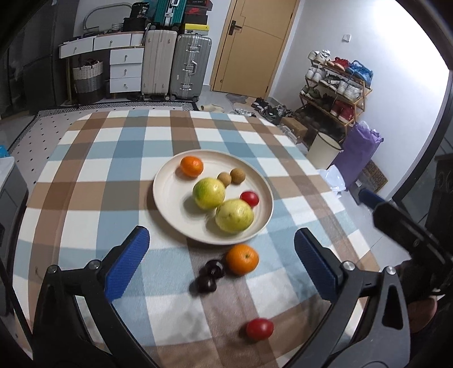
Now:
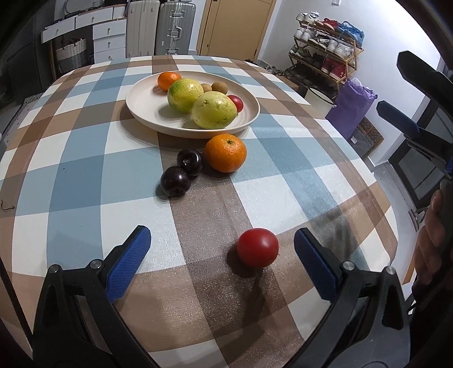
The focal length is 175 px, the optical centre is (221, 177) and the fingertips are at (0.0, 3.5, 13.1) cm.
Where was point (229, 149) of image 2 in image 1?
[246, 262]
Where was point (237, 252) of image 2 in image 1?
[246, 331]
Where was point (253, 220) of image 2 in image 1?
[258, 307]
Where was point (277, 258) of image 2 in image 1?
[271, 334]
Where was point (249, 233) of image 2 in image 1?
[254, 322]
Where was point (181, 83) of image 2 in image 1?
[205, 187]
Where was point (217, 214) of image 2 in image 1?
[233, 305]
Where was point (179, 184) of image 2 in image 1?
[208, 289]
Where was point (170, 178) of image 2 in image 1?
[201, 284]
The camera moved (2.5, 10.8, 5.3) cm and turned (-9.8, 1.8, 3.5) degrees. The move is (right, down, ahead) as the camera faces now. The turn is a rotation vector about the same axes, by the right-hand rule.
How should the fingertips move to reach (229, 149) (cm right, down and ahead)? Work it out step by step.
Match in image 1: (246, 262)
Lens distortion: too large to triangulate
Estimated depth ≈ 18.7 cm
Right of the camera = (x - centre x) · depth / focal length = (229 - 221) · 18.7 / 175 = 0.9 cm
Down from the camera = (y - centre y) · depth / focal length = (149 - 177) · 18.7 / 175 = -3.0 cm
From the fingertips = (right, down, depth) - fingertips = (0.9, -3.0, 18.7) - (0.0, 3.5, 13.1) = (0.9, -6.5, 5.6) cm
Between the fingers? no
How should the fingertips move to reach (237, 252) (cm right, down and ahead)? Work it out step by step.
Match in image 1: (246, 331)
Lens distortion: too large to triangulate
Estimated depth ≈ 14.3 cm
Right of the camera ≈ 1.4 cm
Down from the camera ≈ 6.6 cm
From the fingertips = (right, down, depth) - fingertips = (1.4, 6.6, 14.3) - (0.0, 3.5, 13.1) = (1.4, 3.1, 1.2) cm
Between the fingers? no
